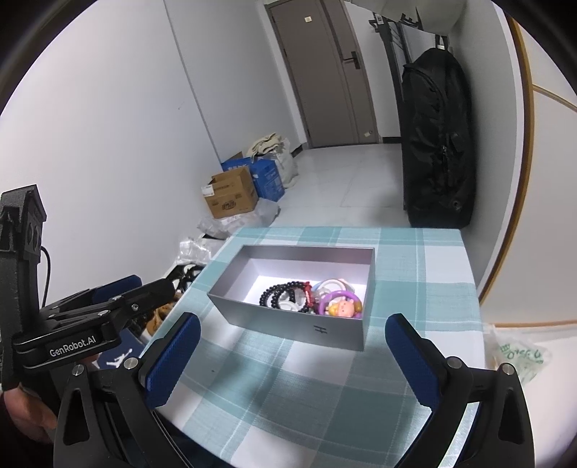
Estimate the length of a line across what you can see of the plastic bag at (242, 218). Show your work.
True size ≈ 47.6 cm
Edge pixels: (203, 232), (278, 207)
Size in pixels = √((278 − 203)² + (232 − 207)²) = 79 px
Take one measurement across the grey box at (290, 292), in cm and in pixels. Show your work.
True size ≈ 11.3 cm
Edge pixels: (284, 337), (297, 245)
Size in pixels = √((297 − 284)² + (337 − 245)²) = 93 px
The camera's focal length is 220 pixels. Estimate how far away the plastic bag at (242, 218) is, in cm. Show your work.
Depth = focal length × true size / size in pixels = 220 × 47.6 / 79 = 132.6 cm
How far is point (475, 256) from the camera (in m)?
0.37
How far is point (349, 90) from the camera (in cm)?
183.9
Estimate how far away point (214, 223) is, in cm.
119.2
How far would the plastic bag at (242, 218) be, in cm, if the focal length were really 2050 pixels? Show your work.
Depth = focal length × true size / size in pixels = 2050 × 47.6 / 79 = 1235.2 cm
